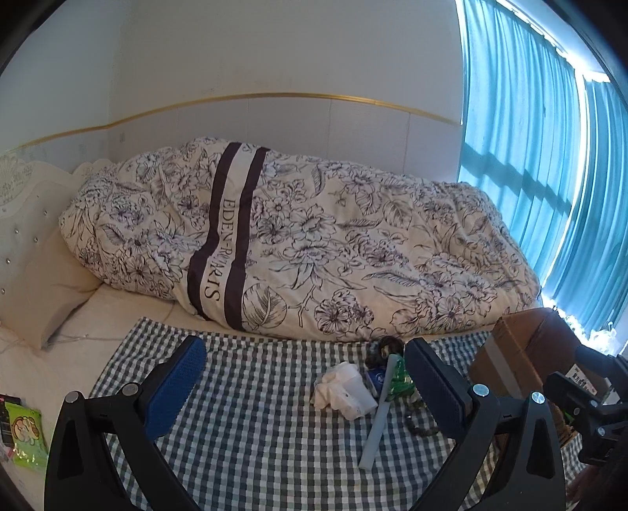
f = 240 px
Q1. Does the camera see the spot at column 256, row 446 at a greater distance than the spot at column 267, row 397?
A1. no

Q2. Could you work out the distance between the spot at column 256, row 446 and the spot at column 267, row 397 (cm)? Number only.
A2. 9.5

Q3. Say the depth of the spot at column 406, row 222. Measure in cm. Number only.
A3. 65.0

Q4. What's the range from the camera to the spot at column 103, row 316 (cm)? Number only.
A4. 47.1

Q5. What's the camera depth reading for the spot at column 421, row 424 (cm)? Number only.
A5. 31.1

